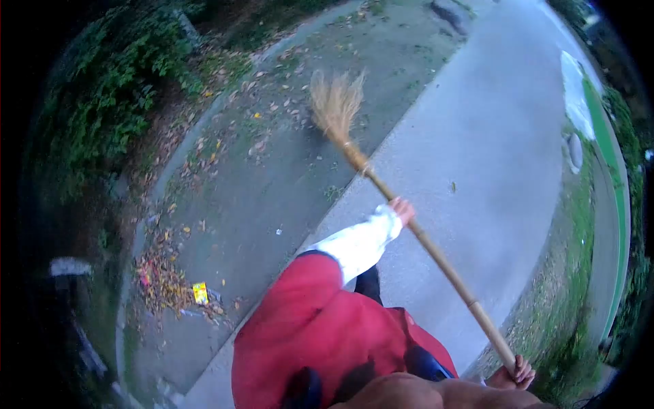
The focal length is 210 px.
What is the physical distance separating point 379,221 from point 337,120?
78.0 centimetres

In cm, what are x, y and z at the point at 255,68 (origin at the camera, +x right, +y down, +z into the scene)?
(-65.3, -110.0, 128.3)

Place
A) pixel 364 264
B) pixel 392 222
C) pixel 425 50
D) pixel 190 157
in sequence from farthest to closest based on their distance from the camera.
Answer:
pixel 425 50 → pixel 190 157 → pixel 392 222 → pixel 364 264

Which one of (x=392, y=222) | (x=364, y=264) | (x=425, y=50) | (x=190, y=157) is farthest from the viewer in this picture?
(x=425, y=50)

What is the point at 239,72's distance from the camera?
1.24 meters

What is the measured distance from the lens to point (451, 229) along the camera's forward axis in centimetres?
132.5

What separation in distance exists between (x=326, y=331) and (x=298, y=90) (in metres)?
1.53

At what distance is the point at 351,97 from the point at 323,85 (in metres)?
0.23

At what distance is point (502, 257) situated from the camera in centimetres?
151.9

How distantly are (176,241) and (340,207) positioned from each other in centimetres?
130.1

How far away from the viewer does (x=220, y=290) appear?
1309mm

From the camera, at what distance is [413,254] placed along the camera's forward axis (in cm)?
139.9

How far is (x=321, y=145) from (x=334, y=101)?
0.31 metres

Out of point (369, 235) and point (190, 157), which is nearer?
point (369, 235)

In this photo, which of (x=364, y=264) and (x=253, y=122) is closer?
(x=364, y=264)

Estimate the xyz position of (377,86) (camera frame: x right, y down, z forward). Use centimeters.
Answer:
(29.3, -92.6, 137.6)

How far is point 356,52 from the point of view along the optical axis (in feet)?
4.57

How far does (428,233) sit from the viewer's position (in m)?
1.28

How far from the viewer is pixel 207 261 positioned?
129.2 cm

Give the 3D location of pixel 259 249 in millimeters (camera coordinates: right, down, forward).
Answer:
(-532, 273, 1328)

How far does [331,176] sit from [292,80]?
79.6 centimetres

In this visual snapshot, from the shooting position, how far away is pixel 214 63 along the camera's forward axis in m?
1.17

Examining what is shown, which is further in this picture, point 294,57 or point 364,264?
point 294,57
